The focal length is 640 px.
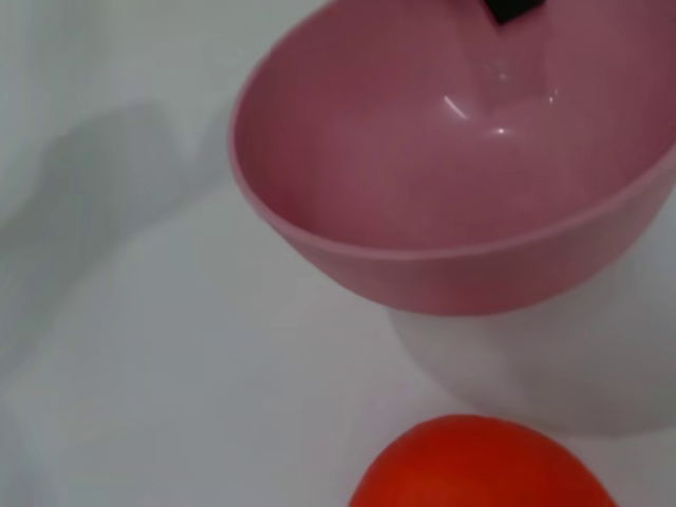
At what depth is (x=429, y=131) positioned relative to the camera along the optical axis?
253 mm

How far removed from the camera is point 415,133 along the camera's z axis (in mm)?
253

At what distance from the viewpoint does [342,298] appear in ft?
0.93

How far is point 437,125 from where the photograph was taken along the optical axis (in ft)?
0.83

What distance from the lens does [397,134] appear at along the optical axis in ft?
0.82
